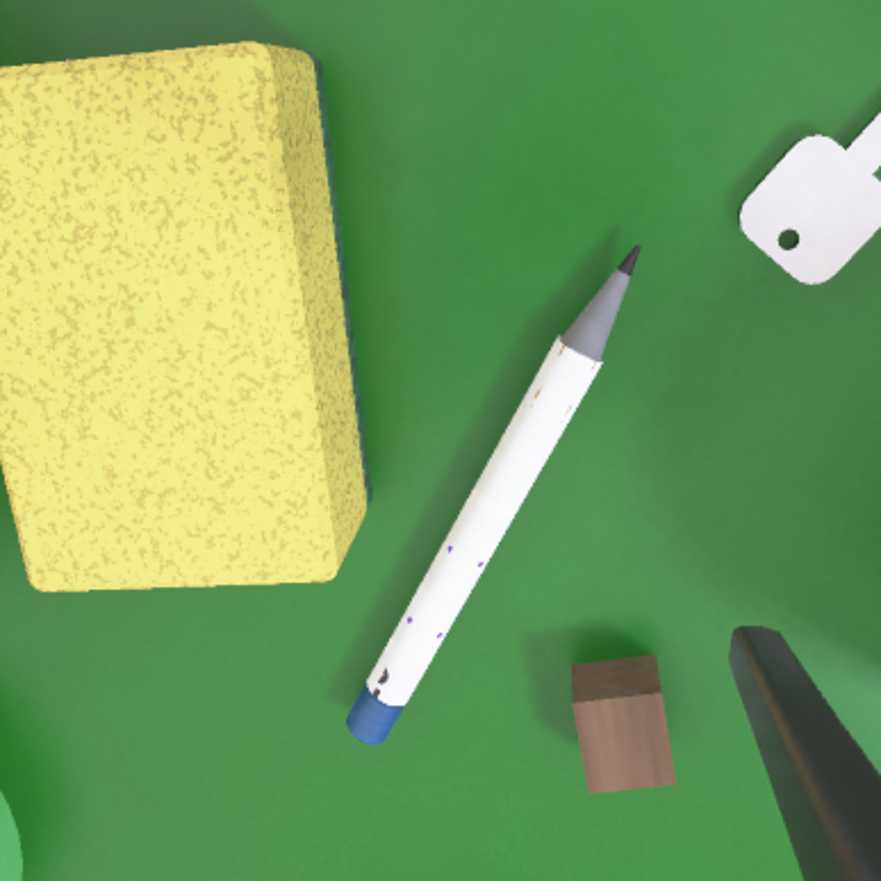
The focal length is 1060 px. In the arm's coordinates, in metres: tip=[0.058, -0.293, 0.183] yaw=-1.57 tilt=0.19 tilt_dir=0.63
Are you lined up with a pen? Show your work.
Pen: pixel (488, 511)
Spot straight below the gripper: (448, 400)
Gap right in the picture ≈ 0.009 m
Gap up in the picture ≈ -0.020 m
Picture right, in the arm's axes = (cos(yaw), sin(yaw)) = (cos(-1.57), sin(-1.57)) = (0.001, -1.000)
Picture up, in the arm's axes = (-sin(yaw), cos(yaw)) = (1.000, 0.001)
Move = gap right * picture right + gap up * picture up = 0.009 * (0.001, -1.000) + (-0.020) * (1.000, 0.001) = (-0.020, -0.009) m
Goal = tip + move = (0.058, -0.293) + (-0.020, -0.009) = (0.038, -0.302) m
Distance to move = sqrt((-0.020)^2 + (-0.009)^2) = 0.022 m
Lined up (within 0.02 m)? 0.022 >= 0.02, so no
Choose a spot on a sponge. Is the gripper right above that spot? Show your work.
Sponge: pixel (158, 313)
Spot straight below the gripper: (448, 400)
Gap right in the picture ≈ -0.046 m
Gap up in the picture ≈ 0.025 m
Picture right, in the arm's axes = (cos(yaw), sin(yaw)) = (cos(-1.57), sin(-1.57)) = (0.001, -1.000)
Picture up, in the arm's axes = (-sin(yaw), cos(yaw)) = (1.000, 0.001)
Move = gap right * picture right + gap up * picture up = -0.046 * (0.001, -1.000) + 0.025 * (1.000, 0.001) = (0.025, 0.046) m
Goal = tip + move = (0.058, -0.293) + (0.025, 0.046) = (0.083, -0.247) m
Distance to move = sqrt(0.025^2 + 0.046^2) = 0.052 m
Lined up (within 0.02 m)? 0.052 >= 0.02, so no
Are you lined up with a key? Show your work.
Key: pixel (838, 180)
Spot straight below the gripper: (448, 400)
Gap right in the picture ≈ 0.073 m
Gap up in the picture ≈ 0.046 m
Picture right, in the arm's axes = (cos(yaw), sin(yaw)) = (cos(-1.57), sin(-1.57)) = (0.001, -1.000)
Picture up, in the arm's axes = (-sin(yaw), cos(yaw)) = (1.000, 0.001)
Move = gap right * picture right + gap up * picture up = 0.073 * (0.001, -1.000) + 0.046 * (1.000, 0.001) = (0.046, -0.073) m
Goal = tip + move = (0.058, -0.293) + (0.046, -0.073) = (0.104, -0.366) m
Distance to move = sqrt(0.046^2 + (-0.073)^2) = 0.086 m
Lined up (within 0.02 m)? 0.086 >= 0.02, so no
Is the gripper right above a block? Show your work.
Block: pixel (622, 725)
Spot straight below the gripper: (448, 400)
Gap right in the picture ≈ 0.040 m
Gap up in the picture ≈ -0.065 m
Picture right, in the arm's axes = (cos(yaw), sin(yaw)) = (cos(-1.57), sin(-1.57)) = (0.001, -1.000)
Picture up, in the arm's axes = (-sin(yaw), cos(yaw)) = (1.000, 0.001)
Move = gap right * picture right + gap up * picture up = 0.040 * (0.001, -1.000) + (-0.065) * (1.000, 0.001) = (-0.065, -0.040) m
Goal = tip + move = (0.058, -0.293) + (-0.065, -0.040) = (-0.007, -0.333) m
Distance to move = sqrt((-0.065)^2 + (-0.040)^2) = 0.076 m
Lined up (within 0.02 m)? 0.076 >= 0.02, so no
